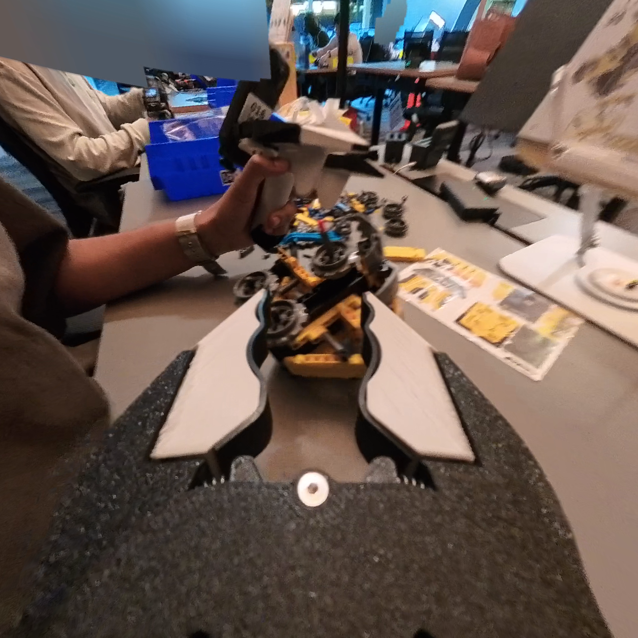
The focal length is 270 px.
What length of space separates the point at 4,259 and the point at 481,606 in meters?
0.337

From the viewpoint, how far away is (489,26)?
59.99 inches

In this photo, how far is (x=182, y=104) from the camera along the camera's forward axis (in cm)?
141.3

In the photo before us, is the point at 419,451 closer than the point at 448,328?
Yes

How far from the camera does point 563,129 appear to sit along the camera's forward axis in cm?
27.7

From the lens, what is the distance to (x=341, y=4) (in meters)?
1.187

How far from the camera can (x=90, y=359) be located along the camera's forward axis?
288mm

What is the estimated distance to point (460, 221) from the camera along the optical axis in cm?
46.8

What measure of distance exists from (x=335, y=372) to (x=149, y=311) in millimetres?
250

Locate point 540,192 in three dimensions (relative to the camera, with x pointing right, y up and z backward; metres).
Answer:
(1.813, 1.033, -2.192)

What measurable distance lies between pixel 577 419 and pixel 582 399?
0.024 meters

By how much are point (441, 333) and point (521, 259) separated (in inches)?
7.97

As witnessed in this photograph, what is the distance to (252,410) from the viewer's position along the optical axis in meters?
0.072

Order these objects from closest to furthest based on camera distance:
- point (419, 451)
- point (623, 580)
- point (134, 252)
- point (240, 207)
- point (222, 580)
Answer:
point (222, 580) < point (419, 451) < point (623, 580) < point (240, 207) < point (134, 252)

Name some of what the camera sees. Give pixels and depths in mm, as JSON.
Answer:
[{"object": "seated person", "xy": [69, 120], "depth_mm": 815}]

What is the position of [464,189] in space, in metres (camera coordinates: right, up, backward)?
(0.276, 0.247, -0.509)

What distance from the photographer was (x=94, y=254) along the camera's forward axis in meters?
0.319

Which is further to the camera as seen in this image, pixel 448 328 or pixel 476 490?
pixel 448 328
